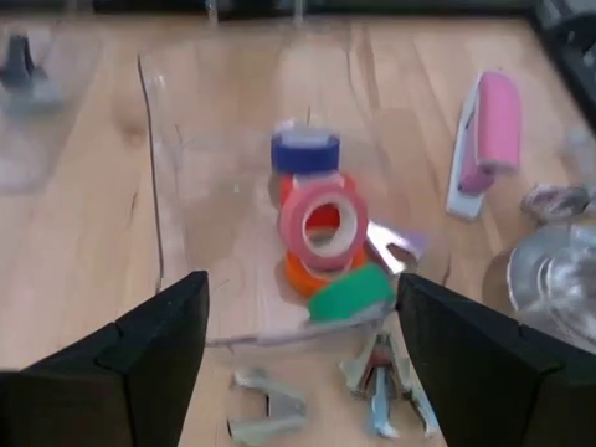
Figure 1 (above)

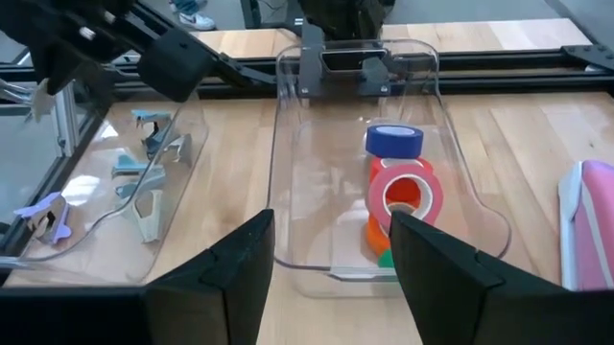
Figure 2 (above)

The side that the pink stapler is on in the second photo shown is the right.
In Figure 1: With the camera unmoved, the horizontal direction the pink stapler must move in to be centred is left.
